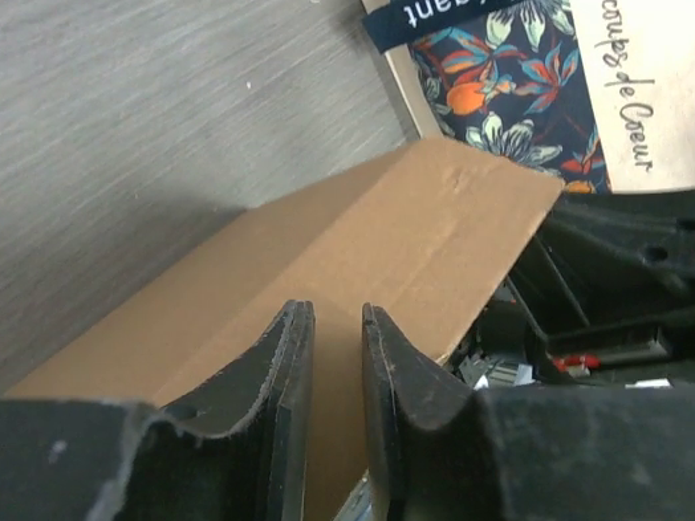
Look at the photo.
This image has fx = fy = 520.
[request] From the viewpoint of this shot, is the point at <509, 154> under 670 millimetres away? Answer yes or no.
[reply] yes
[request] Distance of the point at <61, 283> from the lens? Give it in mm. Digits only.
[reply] 289
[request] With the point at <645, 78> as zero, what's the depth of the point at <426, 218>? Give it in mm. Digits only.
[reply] -196
